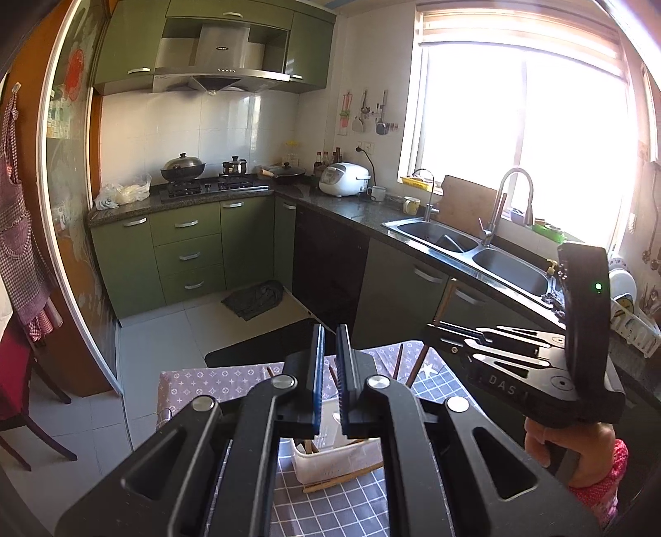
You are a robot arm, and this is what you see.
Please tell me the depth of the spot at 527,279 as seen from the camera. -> Estimated at 88.9 cm.
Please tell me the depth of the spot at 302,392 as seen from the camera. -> Estimated at 7.8 cm.
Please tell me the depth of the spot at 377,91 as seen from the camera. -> Estimated at 143.3 cm.
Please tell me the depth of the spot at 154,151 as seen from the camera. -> Estimated at 141.9 cm.
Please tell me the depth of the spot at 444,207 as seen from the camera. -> Estimated at 127.8 cm.
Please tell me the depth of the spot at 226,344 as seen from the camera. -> Estimated at 141.9 cm.
